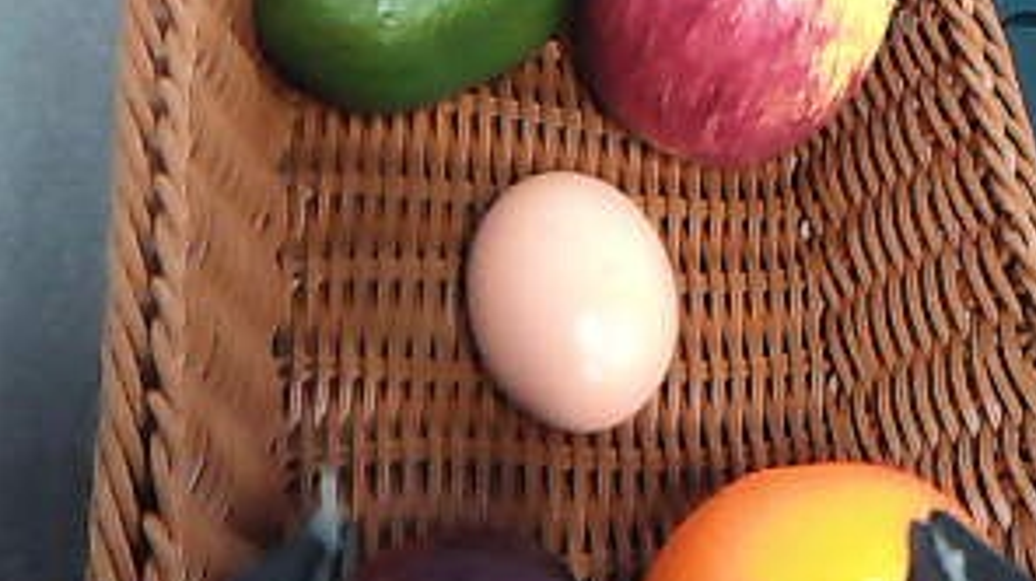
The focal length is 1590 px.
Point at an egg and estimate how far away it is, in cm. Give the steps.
Location: (575, 292)
Endpoints: (572, 173), (572, 428)
Size in the image = 428 − 173 = 255 px
Actual size ≈ 5.6 cm
Distance = focal length × actual size / size in the image = 1590 × 5.6 / 255 = 34.9 cm
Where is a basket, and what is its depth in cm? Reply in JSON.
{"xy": [876, 292], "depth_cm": 37.4}
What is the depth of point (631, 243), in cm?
33.4
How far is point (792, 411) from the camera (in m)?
0.37
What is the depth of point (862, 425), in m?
0.36
